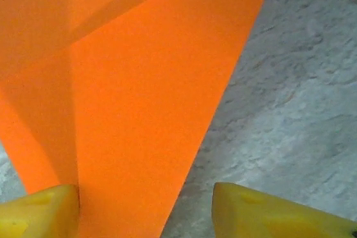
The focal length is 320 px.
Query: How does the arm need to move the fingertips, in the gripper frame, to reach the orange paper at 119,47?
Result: left 7 mm, up 43 mm, forward 10 mm
